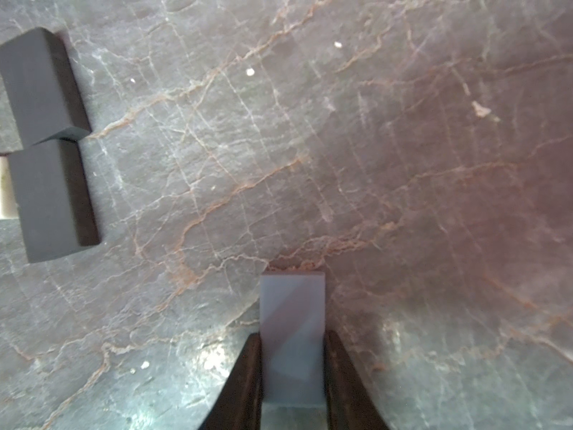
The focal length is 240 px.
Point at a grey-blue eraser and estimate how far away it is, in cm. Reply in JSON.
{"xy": [292, 291], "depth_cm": 9.0}
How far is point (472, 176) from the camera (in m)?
0.095
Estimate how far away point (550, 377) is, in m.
0.091
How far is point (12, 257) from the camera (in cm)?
11.1
